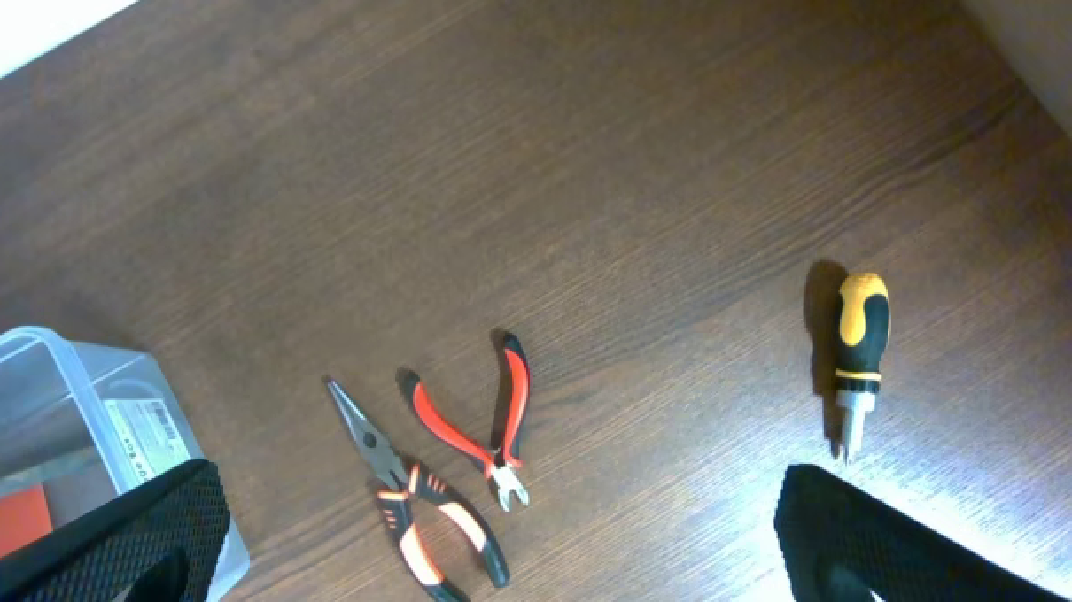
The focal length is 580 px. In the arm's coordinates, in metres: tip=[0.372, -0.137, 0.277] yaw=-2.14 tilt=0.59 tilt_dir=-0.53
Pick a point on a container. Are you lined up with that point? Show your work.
Container: pixel (107, 376)
Going straight down, the gripper lands at: (512, 406)
Offset right in the image ≈ -0.223 m
Offset up in the image ≈ 0.018 m
Image right, in the arm's axes = (cos(yaw), sin(yaw)) = (cos(-2.14), sin(-2.14)) = (-0.539, -0.842)
Image up, in the arm's axes = (-sin(yaw), cos(yaw)) = (0.842, -0.539)
Move = offset right * image right + offset up * image up = -0.223 * (-0.539, -0.842) + 0.018 * (0.842, -0.539) = (0.135, 0.178) m
New position = tip + move = (0.372, -0.137) + (0.135, 0.178) = (0.507, 0.041) m
Length of the move = sqrt(0.135^2 + 0.178^2) = 0.223 m
Lined up (within 0.02 m)? 0.223 >= 0.02, so no
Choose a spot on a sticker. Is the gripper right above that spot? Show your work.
Sticker: pixel (156, 438)
Going straight down, the gripper lands at: (512, 406)
Offset right in the image ≈ -0.203 m
Offset up in the image ≈ -0.017 m
Image right, in the arm's axes = (cos(yaw), sin(yaw)) = (cos(-2.14), sin(-2.14)) = (-0.539, -0.842)
Image up, in the arm's axes = (-sin(yaw), cos(yaw)) = (0.842, -0.539)
Move = offset right * image right + offset up * image up = -0.203 * (-0.539, -0.842) + (-0.017) * (0.842, -0.539) = (0.095, 0.180) m
New position = tip + move = (0.372, -0.137) + (0.095, 0.180) = (0.467, 0.043) m
Length of the move = sqrt(0.095^2 + 0.180^2) = 0.204 m
Lined up (within 0.02 m)? 0.204 >= 0.02, so no
